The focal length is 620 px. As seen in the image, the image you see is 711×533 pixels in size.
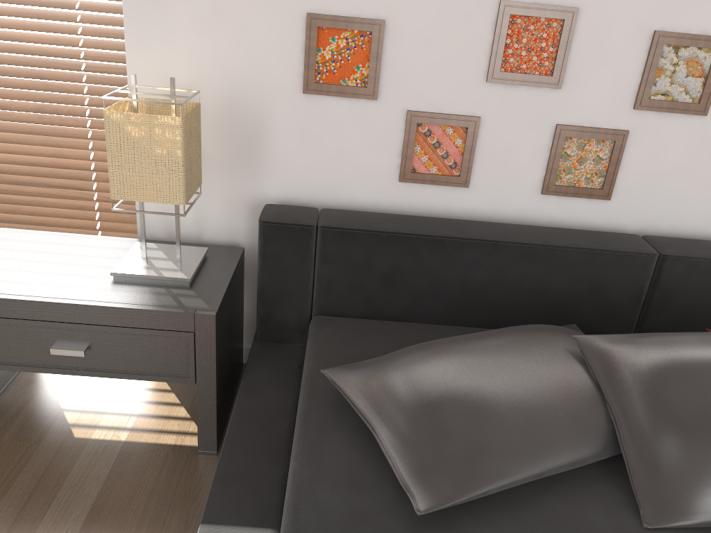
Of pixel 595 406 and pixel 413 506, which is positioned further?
pixel 595 406

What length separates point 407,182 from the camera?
1.75 meters

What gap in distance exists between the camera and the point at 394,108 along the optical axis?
5.48 ft

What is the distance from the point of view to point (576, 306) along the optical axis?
1.71 metres

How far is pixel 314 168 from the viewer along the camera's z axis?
1.74m

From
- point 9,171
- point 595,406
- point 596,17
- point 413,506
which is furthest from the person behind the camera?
point 9,171

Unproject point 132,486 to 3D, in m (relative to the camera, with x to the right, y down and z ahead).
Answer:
(-0.54, 0.53, 1.49)

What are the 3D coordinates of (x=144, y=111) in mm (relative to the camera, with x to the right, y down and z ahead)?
(-534, -392, 1554)

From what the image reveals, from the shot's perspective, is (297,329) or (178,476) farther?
(297,329)

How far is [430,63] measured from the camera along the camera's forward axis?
1.62 metres

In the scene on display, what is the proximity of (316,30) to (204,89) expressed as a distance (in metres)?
0.34

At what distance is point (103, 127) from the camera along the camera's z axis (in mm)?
1964

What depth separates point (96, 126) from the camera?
1.96m

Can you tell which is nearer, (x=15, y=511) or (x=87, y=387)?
(x=15, y=511)

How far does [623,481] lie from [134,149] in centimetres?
126

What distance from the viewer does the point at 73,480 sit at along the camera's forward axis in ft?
4.89

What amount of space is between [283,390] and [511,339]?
23.3 inches

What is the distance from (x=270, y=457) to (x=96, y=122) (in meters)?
1.25

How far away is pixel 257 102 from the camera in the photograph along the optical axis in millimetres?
1663

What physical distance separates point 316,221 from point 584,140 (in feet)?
2.54

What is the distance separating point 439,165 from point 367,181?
0.21 m

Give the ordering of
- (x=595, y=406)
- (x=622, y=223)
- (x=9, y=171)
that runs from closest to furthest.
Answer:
1. (x=595, y=406)
2. (x=622, y=223)
3. (x=9, y=171)

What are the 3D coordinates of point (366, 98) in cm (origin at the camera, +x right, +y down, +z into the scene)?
(3, -45, 165)
